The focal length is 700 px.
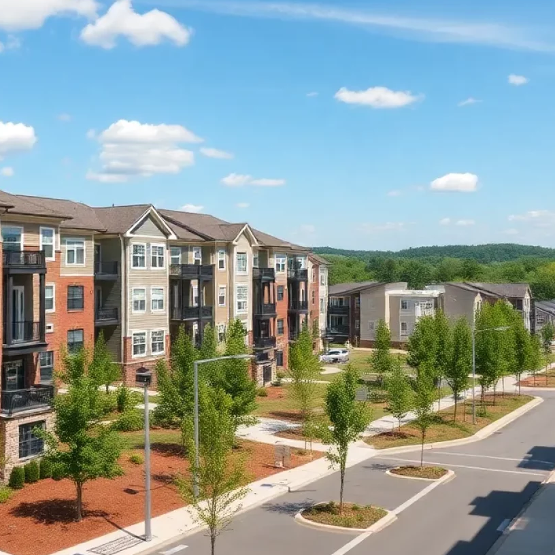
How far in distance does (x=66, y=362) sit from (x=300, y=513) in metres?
10.3

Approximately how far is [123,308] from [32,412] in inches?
674

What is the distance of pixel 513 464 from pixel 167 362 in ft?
78.7

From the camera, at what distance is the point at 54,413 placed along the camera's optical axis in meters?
29.3

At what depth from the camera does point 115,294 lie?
4587cm

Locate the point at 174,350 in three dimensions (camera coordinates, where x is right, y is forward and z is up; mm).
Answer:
(-5742, 39057, -4074)

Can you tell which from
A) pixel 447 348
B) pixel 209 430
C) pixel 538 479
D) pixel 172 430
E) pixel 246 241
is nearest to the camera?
pixel 209 430

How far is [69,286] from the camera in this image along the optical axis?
40.6 meters

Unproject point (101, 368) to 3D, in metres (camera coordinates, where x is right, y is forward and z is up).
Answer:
(-8.59, 34.09, -4.45)

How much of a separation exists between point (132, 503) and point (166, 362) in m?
18.7

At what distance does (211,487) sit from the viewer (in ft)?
60.3

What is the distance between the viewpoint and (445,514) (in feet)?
81.8

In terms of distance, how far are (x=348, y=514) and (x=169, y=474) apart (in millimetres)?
8751

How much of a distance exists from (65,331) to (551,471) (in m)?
26.6

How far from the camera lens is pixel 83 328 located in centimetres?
4172

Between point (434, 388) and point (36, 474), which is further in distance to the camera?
point (434, 388)

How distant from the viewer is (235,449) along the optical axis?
114 feet

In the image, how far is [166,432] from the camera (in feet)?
123

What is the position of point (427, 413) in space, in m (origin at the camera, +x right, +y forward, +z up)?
(7.14, 33.58, -6.46)

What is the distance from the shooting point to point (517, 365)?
179 feet

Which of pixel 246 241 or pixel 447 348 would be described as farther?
pixel 246 241

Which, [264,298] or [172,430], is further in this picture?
[264,298]

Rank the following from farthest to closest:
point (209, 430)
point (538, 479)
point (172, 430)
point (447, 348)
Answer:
1. point (447, 348)
2. point (172, 430)
3. point (538, 479)
4. point (209, 430)
